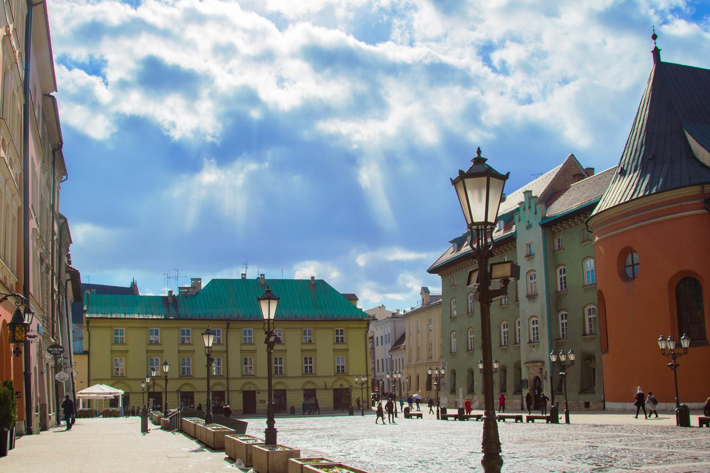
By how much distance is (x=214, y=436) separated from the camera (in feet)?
66.6

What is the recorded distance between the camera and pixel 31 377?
88.7ft

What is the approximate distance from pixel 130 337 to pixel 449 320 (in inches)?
1169

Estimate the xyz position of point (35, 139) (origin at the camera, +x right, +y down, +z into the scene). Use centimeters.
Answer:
(-1239, -376, 2933)

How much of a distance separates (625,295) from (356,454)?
959 inches

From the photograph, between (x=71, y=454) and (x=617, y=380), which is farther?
(x=617, y=380)

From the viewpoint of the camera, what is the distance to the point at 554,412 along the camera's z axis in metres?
34.0

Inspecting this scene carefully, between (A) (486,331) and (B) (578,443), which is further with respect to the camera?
(B) (578,443)

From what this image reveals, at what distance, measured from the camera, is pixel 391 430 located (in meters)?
34.3

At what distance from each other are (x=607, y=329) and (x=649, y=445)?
23.2 meters

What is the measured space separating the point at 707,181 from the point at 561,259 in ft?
45.6

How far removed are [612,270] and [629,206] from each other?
12.6 feet

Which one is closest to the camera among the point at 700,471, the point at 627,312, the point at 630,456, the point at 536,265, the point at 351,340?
the point at 700,471

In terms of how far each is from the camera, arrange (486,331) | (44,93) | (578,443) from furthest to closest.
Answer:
(44,93) → (578,443) → (486,331)

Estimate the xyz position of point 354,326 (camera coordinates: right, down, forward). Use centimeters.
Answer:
(-8, 919, 7700)

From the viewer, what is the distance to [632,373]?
39.8 metres

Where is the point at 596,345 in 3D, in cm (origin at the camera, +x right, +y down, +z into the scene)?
(1475, 665, 4634)

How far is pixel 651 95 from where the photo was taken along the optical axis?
44.7 meters

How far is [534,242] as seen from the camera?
172 feet

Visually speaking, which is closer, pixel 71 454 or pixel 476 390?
pixel 71 454

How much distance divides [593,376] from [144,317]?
139ft

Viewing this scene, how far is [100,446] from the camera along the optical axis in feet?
74.8

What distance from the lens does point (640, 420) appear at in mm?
33094
